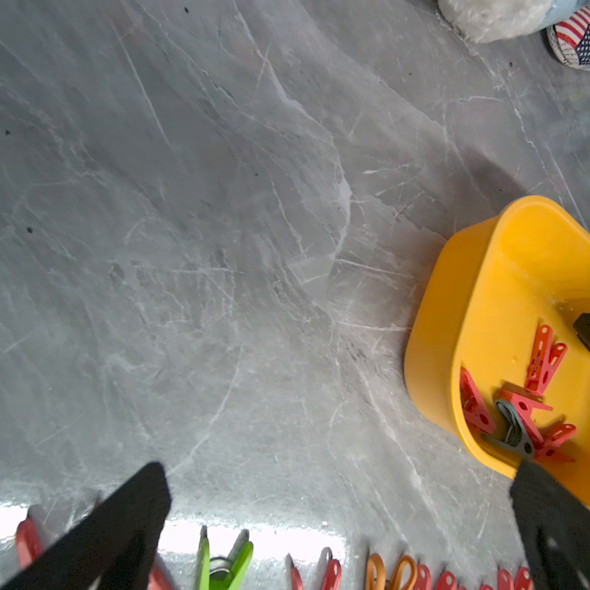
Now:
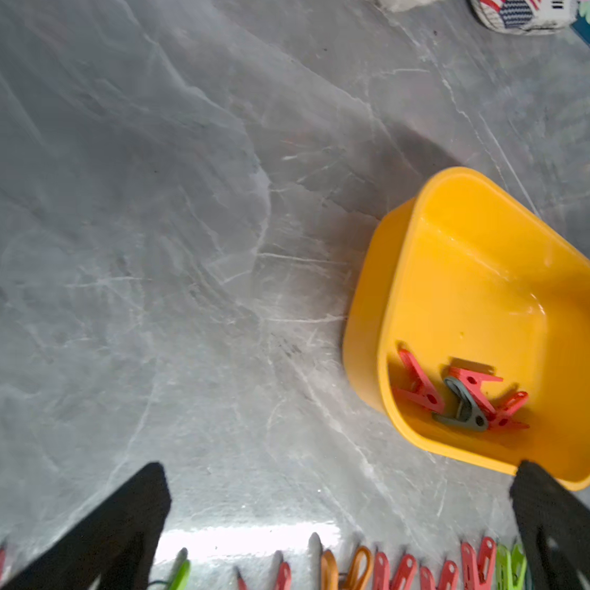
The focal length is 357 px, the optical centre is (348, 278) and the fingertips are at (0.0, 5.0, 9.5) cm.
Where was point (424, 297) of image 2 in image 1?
[481, 317]
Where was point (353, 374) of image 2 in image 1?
[414, 384]
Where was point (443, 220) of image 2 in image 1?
[511, 245]
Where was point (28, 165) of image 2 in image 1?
[153, 159]
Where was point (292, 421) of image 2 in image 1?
[352, 423]
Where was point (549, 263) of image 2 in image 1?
out of view
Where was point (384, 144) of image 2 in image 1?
[456, 166]
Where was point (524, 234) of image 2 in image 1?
out of view
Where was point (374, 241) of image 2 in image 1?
[442, 258]
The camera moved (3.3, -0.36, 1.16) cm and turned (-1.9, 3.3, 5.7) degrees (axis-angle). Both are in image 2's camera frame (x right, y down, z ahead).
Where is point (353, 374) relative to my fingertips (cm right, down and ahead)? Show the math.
In image 1: (414, 384)
Lens distortion: small
Without the rotation = (414, 384) rotated by (1.9, -3.3, -5.7) degrees = (402, 364)
Parallax in x = 402 - 353 = 49 px
Pixels from centre = 402 - 348 = 54 px
Depth = (focal length × move right - pixels from centre × move ahead) / parallax = (357 × 3.3 - 54 × 1.16) / 49 = (1178.1 - 62.64) / 49 = 1115.46 / 49 = 22.8 cm
Right of the camera ≈ 0.3 cm
Down from the camera ≈ 5.8 cm
Offset = (right, down, depth) - fingertips = (0.3, 5.8, 22.8) - (0.0, 5.0, 9.5) = (0.3, 0.8, 13.3) cm
Is that point where the fingertips would close? no
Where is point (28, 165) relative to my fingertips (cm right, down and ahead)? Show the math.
In image 1: (153, 159)
Lens distortion: small
Without the rotation = (153, 159) rotated by (1.9, -3.3, -5.7) degrees = (111, 163)
Parallax in x = 111 - 28 = 83 px
Pixels from centre = 111 - 348 = -237 px
Depth = (focal length × move right - pixels from centre × move ahead) / parallax = (357 × 3.3 - (-237) × 1.16) / 83 = (1178.1 - (-274.92)) / 83 = 1453.02 / 83 = 17.5 cm
Right of the camera ≈ -15.7 cm
Down from the camera ≈ -5.2 cm
Offset = (right, down, depth) - fingertips = (-15.7, -5.2, 17.5) - (0.0, 5.0, 9.5) = (-15.7, -10.2, 8.0) cm
Is that point where the fingertips would close? no
